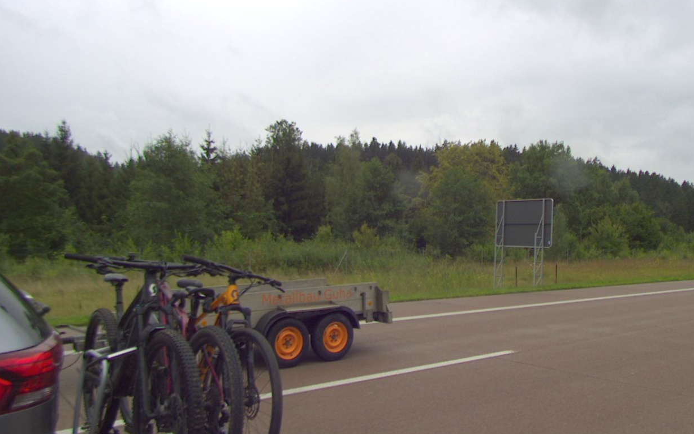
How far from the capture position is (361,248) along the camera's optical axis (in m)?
34.1

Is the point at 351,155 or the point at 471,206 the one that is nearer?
the point at 471,206

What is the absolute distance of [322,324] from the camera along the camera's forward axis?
291 inches

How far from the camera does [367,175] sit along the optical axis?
45856 mm

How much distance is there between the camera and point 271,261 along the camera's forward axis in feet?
102

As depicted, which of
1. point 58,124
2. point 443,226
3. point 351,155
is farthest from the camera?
point 58,124

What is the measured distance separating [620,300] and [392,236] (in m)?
24.7

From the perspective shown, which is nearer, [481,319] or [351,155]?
[481,319]

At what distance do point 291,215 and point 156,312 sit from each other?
58.3m

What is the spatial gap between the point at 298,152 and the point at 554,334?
54.2m

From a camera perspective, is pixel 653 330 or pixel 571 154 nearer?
pixel 653 330

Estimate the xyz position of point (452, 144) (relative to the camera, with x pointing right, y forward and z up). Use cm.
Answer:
(1115, 5857, 741)

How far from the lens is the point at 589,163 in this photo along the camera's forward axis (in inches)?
2468

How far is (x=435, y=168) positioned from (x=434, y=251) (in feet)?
57.8

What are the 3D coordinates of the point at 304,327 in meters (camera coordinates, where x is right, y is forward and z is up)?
(-0.53, 7.19, -1.36)

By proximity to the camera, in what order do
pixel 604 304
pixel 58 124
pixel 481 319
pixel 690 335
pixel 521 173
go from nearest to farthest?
1. pixel 690 335
2. pixel 481 319
3. pixel 604 304
4. pixel 521 173
5. pixel 58 124

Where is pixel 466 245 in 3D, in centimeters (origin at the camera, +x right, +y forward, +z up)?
(1035, 4752, -235)

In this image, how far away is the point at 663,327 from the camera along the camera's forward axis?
1000cm

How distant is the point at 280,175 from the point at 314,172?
6554mm

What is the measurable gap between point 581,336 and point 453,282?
44.5ft

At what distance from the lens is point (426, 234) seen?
4700 cm

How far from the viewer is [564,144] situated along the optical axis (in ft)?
208

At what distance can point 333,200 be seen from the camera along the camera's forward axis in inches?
2269
